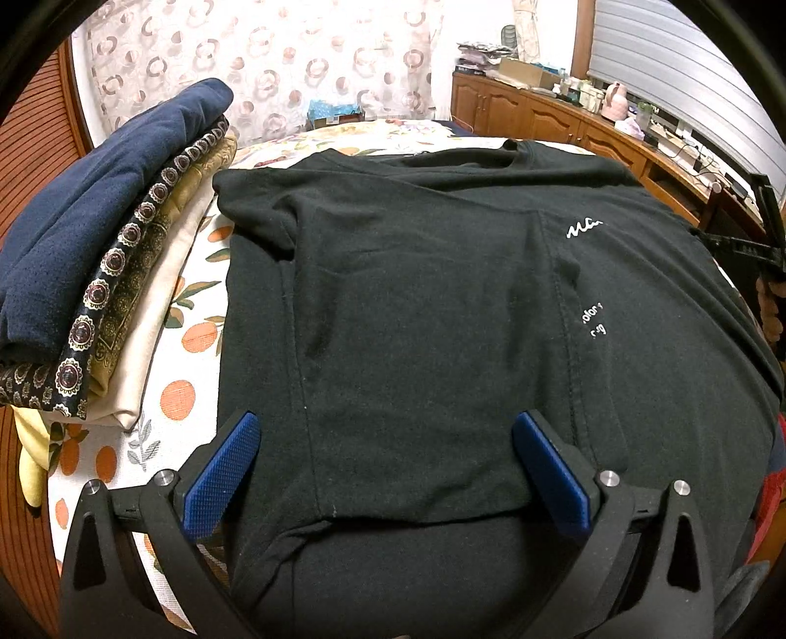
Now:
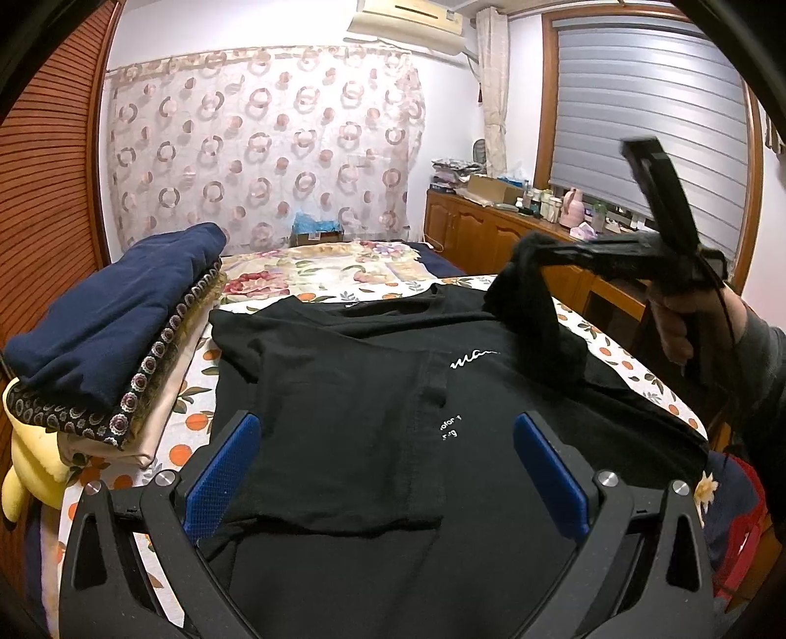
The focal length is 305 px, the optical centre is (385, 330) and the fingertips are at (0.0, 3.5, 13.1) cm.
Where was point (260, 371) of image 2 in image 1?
[297, 241]
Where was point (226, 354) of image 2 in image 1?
[241, 226]
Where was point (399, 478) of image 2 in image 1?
[558, 406]
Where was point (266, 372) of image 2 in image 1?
[308, 240]
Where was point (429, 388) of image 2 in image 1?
[562, 260]
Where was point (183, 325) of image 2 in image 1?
[174, 198]
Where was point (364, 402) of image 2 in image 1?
[478, 279]
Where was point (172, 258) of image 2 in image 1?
[158, 114]
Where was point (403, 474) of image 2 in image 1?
[562, 398]
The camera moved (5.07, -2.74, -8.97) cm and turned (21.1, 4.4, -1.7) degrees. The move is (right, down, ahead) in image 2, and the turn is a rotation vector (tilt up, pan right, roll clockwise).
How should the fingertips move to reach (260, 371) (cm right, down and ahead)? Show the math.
Match in image 1: (297, 241)
Lens distortion: too large to triangulate
Depth ≈ 23.9 cm
Right of the camera ≈ -10.6 cm
Down from the camera ≈ 3.5 cm
Offset = (right, down, depth) − fingertips = (-10.6, 3.5, 23.9) − (0.0, 3.5, 13.1) = (-10.6, 0.0, 10.8) cm
If I closed now, would that point be between the fingertips? no
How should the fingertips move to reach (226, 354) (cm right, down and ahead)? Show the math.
Match in image 1: (241, 226)
Lens distortion: too large to triangulate
Depth ≈ 25.8 cm
Right of the camera ≈ -15.0 cm
Down from the camera ≈ 2.3 cm
Offset = (right, down, depth) − fingertips = (-15.0, 2.3, 25.8) − (0.0, 3.5, 13.1) = (-15.0, -1.2, 12.7) cm
If I closed now, would that point be between the fingertips? no
